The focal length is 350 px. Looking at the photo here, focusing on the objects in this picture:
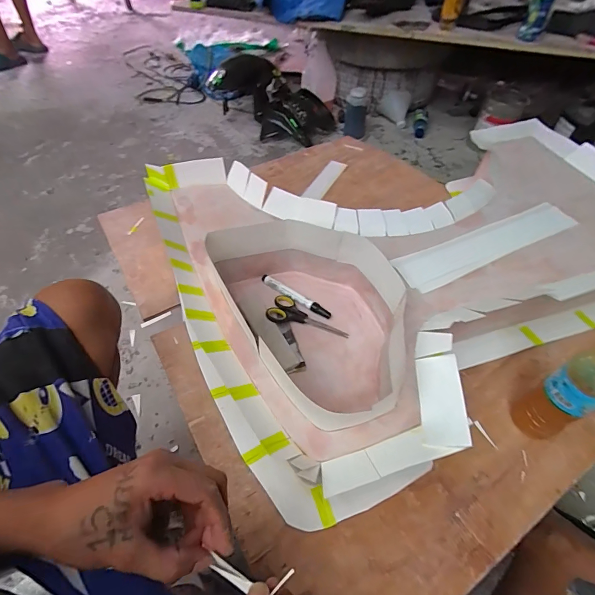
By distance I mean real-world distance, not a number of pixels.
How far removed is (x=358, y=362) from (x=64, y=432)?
1.270 feet

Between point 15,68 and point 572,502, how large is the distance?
9.622 feet

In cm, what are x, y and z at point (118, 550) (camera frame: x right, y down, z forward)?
(-12.2, 17.3, 23.9)

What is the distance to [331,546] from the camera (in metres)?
0.438

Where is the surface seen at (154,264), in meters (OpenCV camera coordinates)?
(-0.297, -0.068, 0.728)

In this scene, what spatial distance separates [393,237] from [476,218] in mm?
171

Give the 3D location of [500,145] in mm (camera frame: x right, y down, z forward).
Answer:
(467, -348, 804)

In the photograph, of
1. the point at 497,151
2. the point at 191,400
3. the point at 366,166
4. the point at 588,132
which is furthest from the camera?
the point at 588,132

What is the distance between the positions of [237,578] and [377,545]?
0.258 metres

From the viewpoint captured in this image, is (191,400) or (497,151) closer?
(191,400)

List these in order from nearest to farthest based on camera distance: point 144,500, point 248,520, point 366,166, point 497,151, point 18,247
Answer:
point 144,500 < point 248,520 < point 497,151 < point 366,166 < point 18,247

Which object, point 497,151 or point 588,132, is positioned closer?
point 497,151

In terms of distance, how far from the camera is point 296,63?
2092 mm

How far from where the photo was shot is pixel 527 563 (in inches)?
19.89

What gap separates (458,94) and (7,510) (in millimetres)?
2242

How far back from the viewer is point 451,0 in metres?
1.136

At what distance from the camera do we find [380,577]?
421 mm

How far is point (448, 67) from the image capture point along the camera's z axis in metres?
1.660

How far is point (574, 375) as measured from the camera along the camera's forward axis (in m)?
0.421

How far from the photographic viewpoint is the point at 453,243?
0.608m

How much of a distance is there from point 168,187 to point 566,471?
794 mm

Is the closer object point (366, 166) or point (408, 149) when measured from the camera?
point (366, 166)

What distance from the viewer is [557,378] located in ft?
1.464
